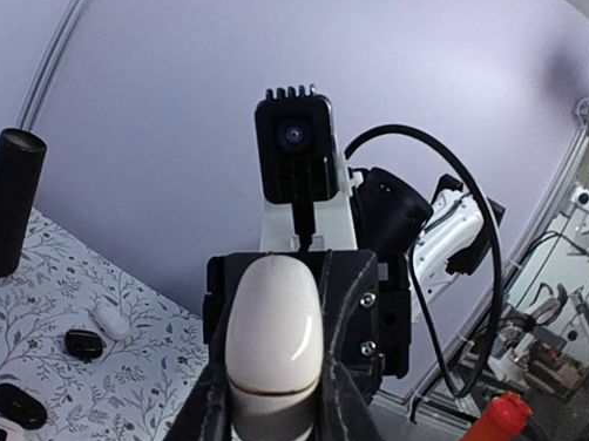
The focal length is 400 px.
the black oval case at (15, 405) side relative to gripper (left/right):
left
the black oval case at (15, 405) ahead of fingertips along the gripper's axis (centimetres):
11.5
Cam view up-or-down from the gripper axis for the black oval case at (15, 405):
down
